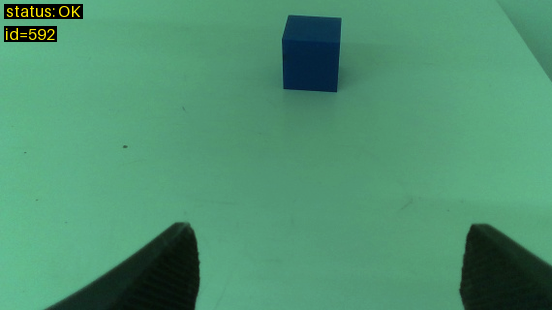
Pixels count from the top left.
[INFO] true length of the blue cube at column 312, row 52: 2.8in
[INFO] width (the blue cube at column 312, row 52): 2.0in
